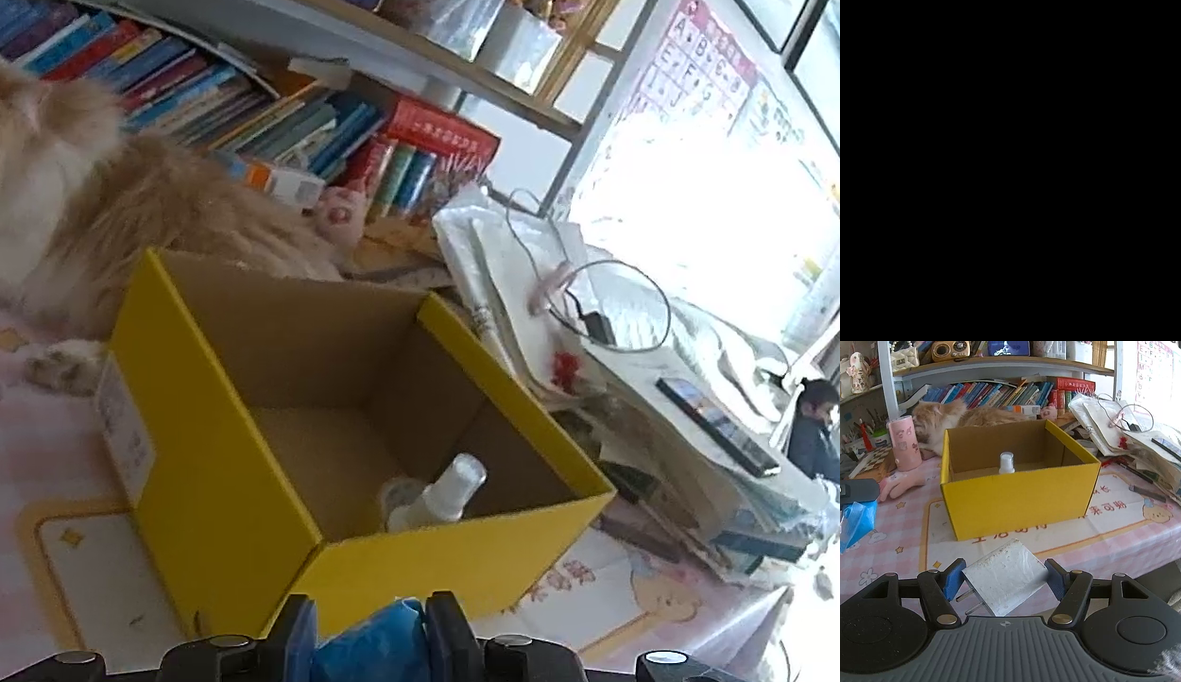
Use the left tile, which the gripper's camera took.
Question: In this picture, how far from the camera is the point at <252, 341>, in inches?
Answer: Maybe 18.2 inches.

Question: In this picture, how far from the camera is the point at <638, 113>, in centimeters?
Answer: The point at <638, 113> sits about 151.8 centimeters away.

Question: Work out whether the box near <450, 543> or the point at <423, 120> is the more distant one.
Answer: The point at <423, 120> is further.

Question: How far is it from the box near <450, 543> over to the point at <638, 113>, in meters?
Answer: It comes to 1.441 meters.

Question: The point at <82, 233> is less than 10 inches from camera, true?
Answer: Nope

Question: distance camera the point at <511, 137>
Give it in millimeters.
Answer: Looks like 1221 millimeters.

